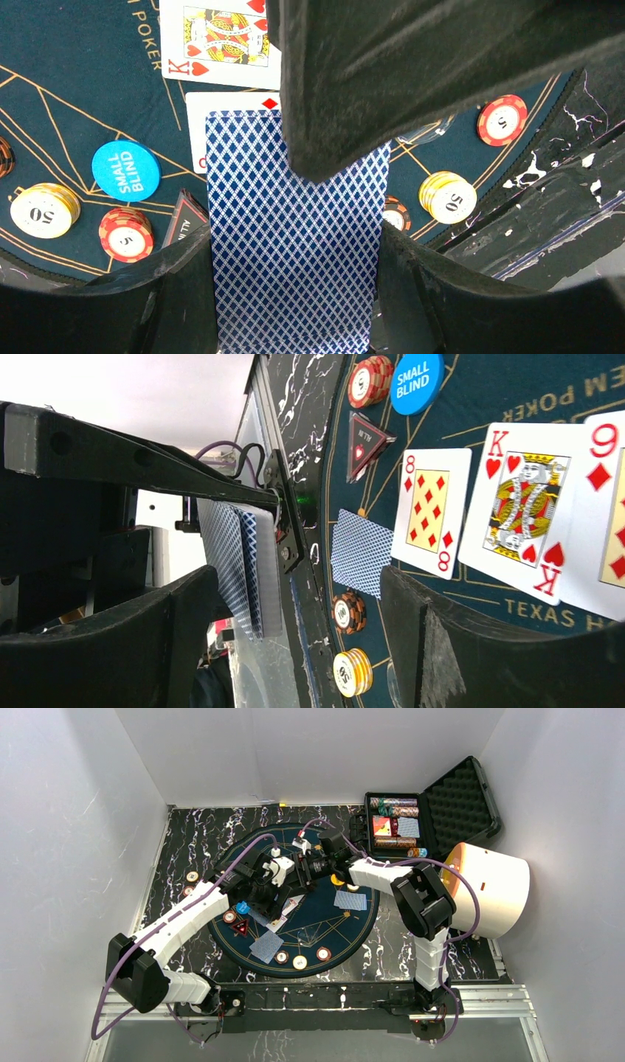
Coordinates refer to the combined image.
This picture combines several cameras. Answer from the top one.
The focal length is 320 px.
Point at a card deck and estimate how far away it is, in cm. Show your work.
Pixel: (295, 258)
Edges: (211, 231), (380, 231)
Span in pixels = 380 − 211 = 169 px
Actual span ≈ 6.2 cm
Depth = focal length × actual span / span in pixels = 320 × 6.2 / 169 = 11.7 cm
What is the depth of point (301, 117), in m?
0.072
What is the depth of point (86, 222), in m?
0.262
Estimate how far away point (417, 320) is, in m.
0.083
